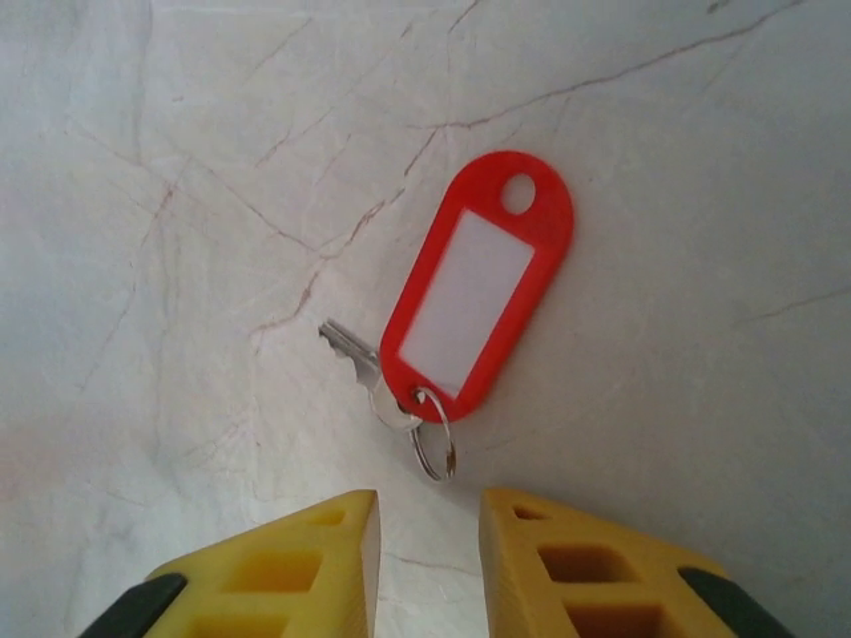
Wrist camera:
In this picture, the silver blade located at <351, 355> is positioned, with respect to the keys located at <479, 299>, to the left.
The vertical direction in the image that takes the gripper toward the silver blade located at <351, 355> is up.
